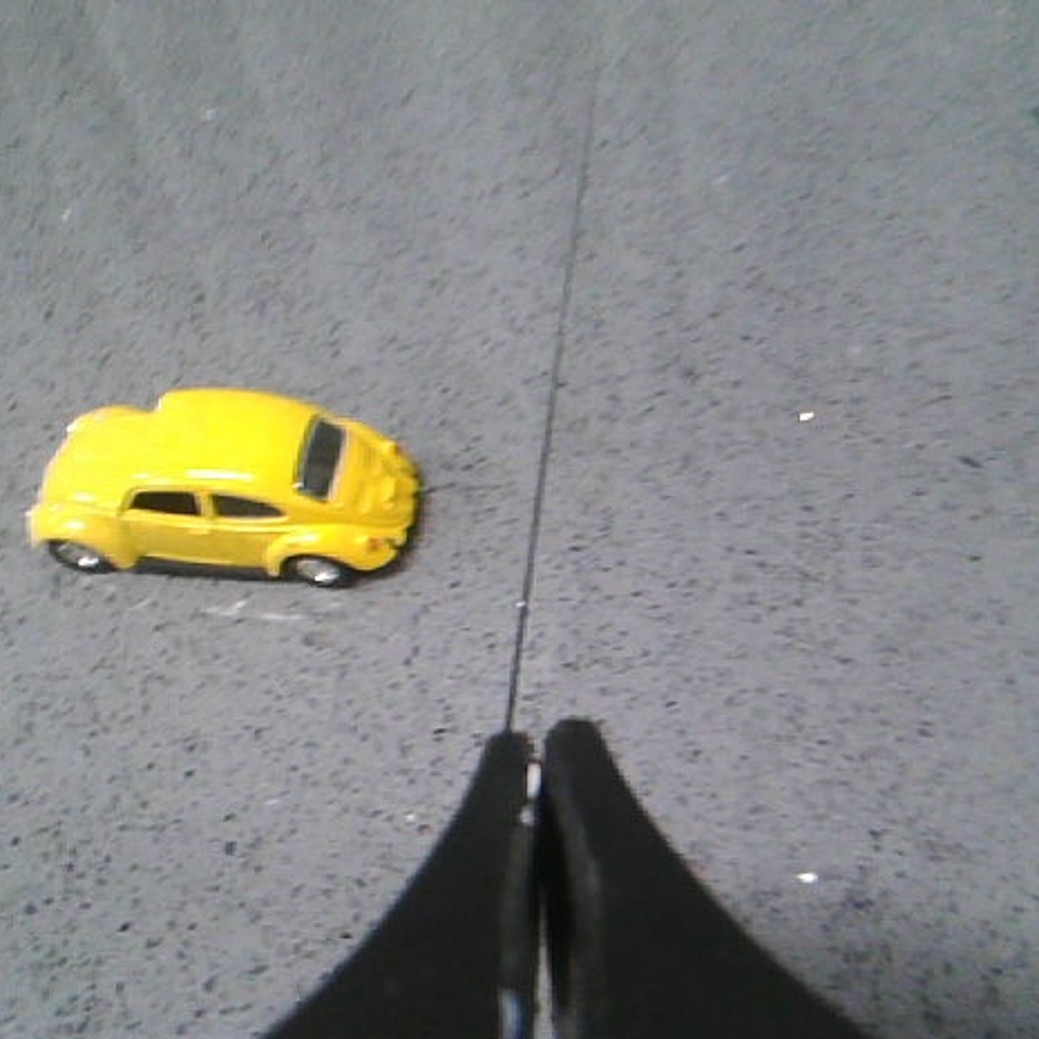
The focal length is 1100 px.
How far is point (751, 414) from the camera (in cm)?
33.6
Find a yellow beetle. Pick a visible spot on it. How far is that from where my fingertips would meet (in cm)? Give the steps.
Where the fingertips would meet: at (562, 812), depth ≈ 11.7 cm
Yellow beetle: at (220, 474), depth ≈ 28.8 cm
Forward = object depth − fingertip depth = 28.8 − 11.7 = 17.1 cm
Right of the fingertips ≈ -8.5 cm
Down from the fingertips ≈ -4.1 cm
Total distance = √(forward² + right² + down²) = √(17.1² + (-8.5)² + (-4.1)²) = 19.5 cm
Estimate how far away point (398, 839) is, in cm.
26.5
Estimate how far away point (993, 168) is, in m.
0.40
